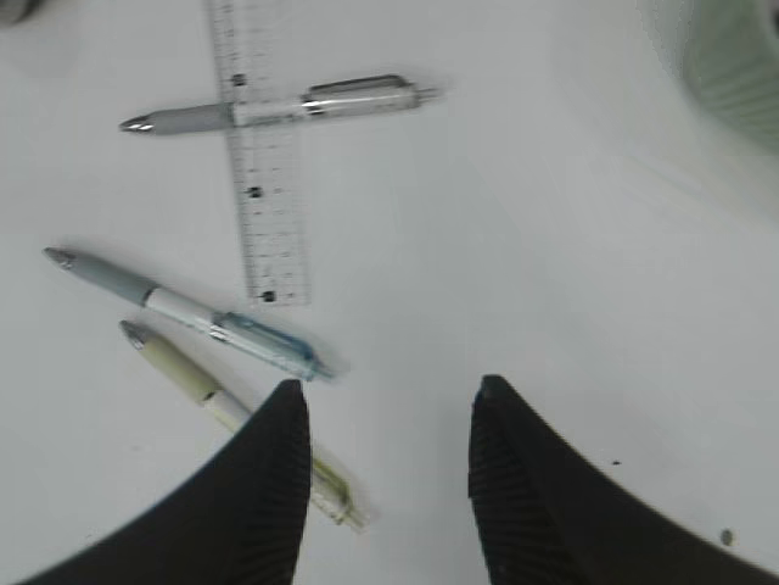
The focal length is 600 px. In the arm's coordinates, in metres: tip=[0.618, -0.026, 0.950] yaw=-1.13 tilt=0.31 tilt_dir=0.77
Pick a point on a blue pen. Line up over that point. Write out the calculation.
Blue pen: at (184, 312)
Where the gripper would land: (414, 277)
Gap right in the image: about -0.107 m
Gap up in the image: about -0.017 m
Image right, in the arm's axes = (cos(yaw), sin(yaw)) = (cos(-1.13), sin(-1.13)) = (0.427, -0.904)
Image up, in the arm's axes = (-sin(yaw), cos(yaw)) = (0.904, 0.427)
Move = gap right * image right + gap up * image up = -0.107 * (0.427, -0.904) + (-0.017) * (0.904, 0.427) = (-0.061, 0.089) m
New position = tip + move = (0.618, -0.026) + (-0.061, 0.089) = (0.557, 0.063) m
Length of the move = sqrt((-0.061)^2 + 0.089^2) = 0.108 m
Lined up already (within 0.02 m)? 0.108 >= 0.02, so no
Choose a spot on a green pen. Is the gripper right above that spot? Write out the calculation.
Green pen: at (225, 410)
Where the gripper would land: (414, 277)
Gap right in the image: about -0.088 m
Gap up in the image: about -0.061 m
Image right, in the arm's axes = (cos(yaw), sin(yaw)) = (cos(-1.13), sin(-1.13)) = (0.427, -0.904)
Image up, in the arm's axes = (-sin(yaw), cos(yaw)) = (0.904, 0.427)
Move = gap right * image right + gap up * image up = -0.088 * (0.427, -0.904) + (-0.061) * (0.904, 0.427) = (-0.093, 0.054) m
New position = tip + move = (0.618, -0.026) + (-0.093, 0.054) = (0.525, 0.028) m
Length of the move = sqrt((-0.093)^2 + 0.054^2) = 0.108 m
Lined up (within 0.02 m)? 0.108 >= 0.02, so no
